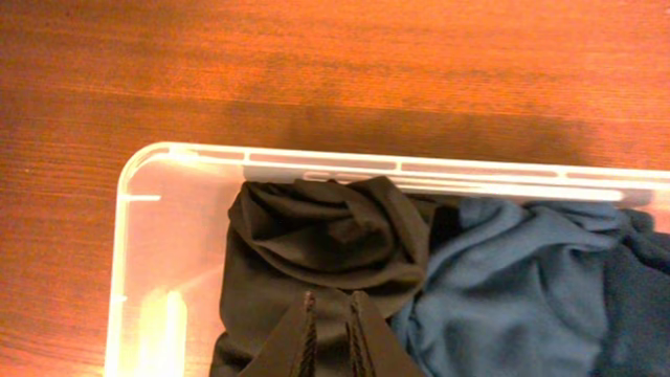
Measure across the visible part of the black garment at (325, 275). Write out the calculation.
Actual size ≈ 13.2 cm
Edge pixels: (224, 277), (424, 275)
Size in pixels = sqrt((424 - 224)^2 + (277 - 275)^2) = 200 px
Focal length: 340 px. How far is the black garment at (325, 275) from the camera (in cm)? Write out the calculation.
Depth = focal length * actual size / size in pixels = 340 * 13.2 / 200 = 22.4 cm
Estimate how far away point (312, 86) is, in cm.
31.9
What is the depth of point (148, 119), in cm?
33.3
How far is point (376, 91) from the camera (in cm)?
31.4
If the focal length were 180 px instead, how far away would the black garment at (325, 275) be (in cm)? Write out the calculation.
Depth = focal length * actual size / size in pixels = 180 * 13.2 / 200 = 11.9 cm
